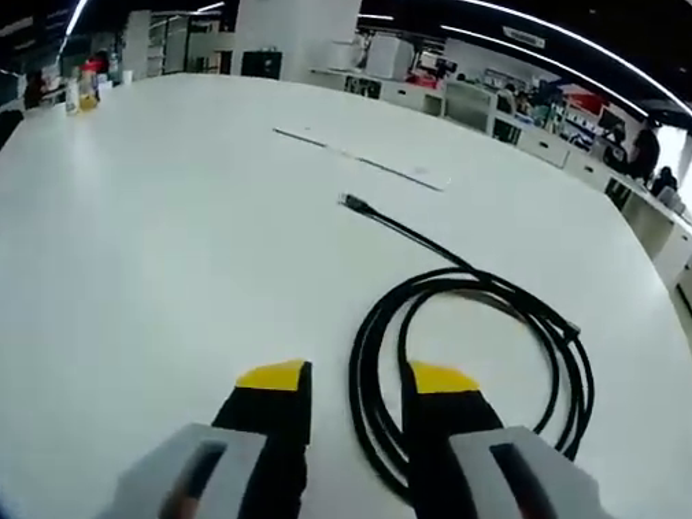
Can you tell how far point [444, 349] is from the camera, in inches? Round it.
Roughly 6 inches.
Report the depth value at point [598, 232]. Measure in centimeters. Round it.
Roughly 37 centimeters.
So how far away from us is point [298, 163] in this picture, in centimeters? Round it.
Roughly 35 centimeters.
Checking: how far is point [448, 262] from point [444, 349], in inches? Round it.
Roughly 4 inches.
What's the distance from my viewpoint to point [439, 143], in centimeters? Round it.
Roughly 55 centimeters.
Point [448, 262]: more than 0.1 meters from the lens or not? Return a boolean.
True
